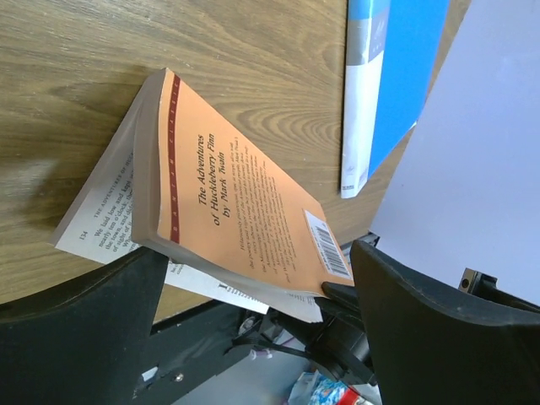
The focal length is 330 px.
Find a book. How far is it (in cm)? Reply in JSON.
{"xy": [218, 208], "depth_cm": 16.0}
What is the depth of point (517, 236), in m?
0.56
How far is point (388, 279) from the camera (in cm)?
10.3
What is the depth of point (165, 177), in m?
0.14
